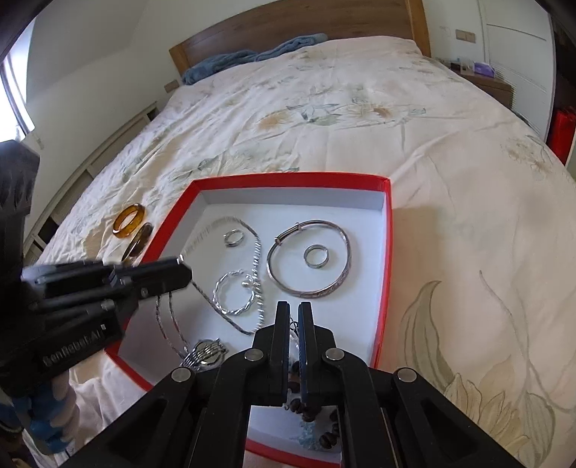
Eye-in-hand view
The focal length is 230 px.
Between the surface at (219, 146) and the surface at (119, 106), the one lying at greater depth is the surface at (119, 106).
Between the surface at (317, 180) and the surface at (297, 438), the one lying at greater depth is the surface at (317, 180).
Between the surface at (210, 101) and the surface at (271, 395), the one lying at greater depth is the surface at (210, 101).
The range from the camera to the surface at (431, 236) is 155 mm.
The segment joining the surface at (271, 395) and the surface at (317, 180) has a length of 171 mm.
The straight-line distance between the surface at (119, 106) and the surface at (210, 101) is 1367 mm.
